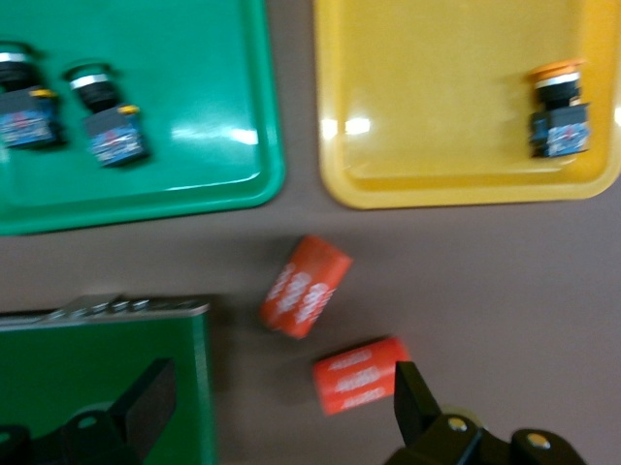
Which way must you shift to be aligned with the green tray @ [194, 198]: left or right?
left
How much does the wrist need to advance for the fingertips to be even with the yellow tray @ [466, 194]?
approximately 16.6 centimetres
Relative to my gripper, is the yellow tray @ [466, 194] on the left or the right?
right
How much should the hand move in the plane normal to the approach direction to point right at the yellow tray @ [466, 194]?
14.4 centimetres right / 7.5 centimetres up
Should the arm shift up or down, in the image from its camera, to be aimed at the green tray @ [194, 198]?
up
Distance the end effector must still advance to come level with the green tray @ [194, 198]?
approximately 15.8 centimetres
